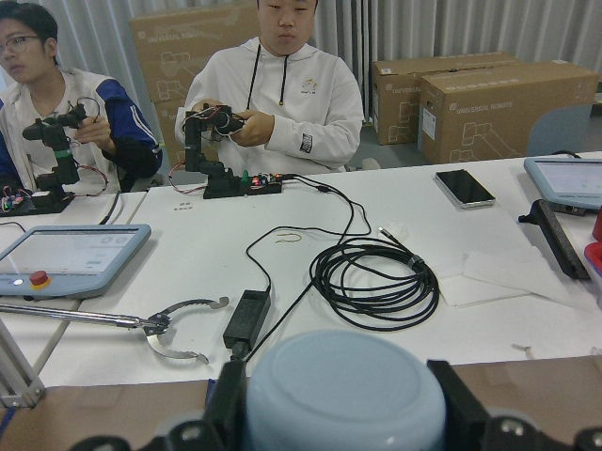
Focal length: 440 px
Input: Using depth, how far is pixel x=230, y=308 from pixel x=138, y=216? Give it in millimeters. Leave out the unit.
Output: 433
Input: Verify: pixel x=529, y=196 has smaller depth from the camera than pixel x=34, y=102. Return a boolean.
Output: True
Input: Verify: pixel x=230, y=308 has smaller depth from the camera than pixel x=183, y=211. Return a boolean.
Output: True
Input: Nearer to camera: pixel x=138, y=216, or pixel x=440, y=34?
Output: pixel x=138, y=216
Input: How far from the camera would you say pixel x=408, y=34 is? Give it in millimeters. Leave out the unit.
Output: 3022
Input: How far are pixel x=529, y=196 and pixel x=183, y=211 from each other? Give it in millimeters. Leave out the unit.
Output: 790
